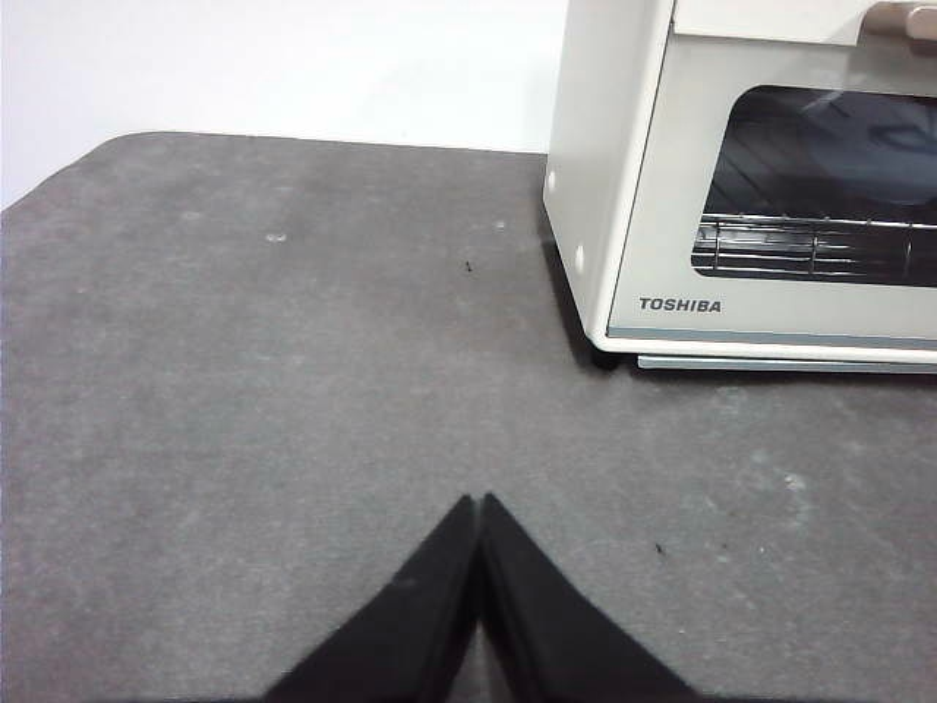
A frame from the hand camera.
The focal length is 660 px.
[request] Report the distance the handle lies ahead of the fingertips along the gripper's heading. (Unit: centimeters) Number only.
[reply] 15.9
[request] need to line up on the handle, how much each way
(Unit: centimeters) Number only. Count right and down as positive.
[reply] [14.9, -9.8]
